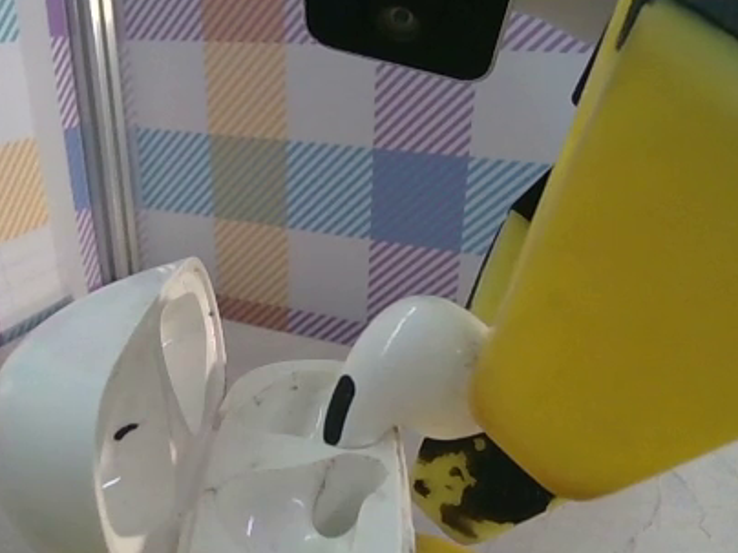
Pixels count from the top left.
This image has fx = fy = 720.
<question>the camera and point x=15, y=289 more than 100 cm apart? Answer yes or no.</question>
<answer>no</answer>
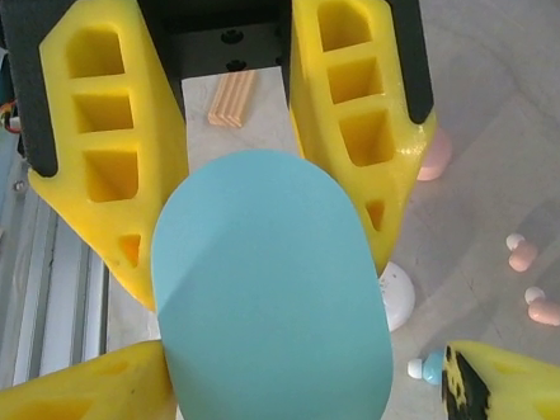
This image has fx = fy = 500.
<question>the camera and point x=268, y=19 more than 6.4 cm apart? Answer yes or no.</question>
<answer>yes</answer>
